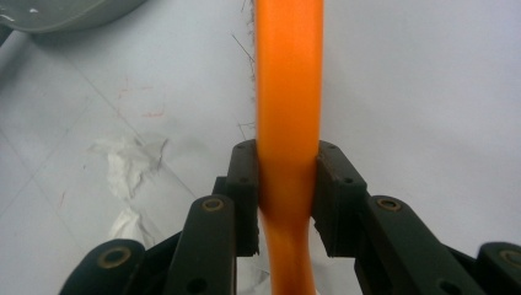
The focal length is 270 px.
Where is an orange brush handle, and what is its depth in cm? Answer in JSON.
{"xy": [288, 19], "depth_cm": 8.1}
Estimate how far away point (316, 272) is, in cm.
14.9
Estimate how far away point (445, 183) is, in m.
0.139
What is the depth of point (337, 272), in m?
0.146
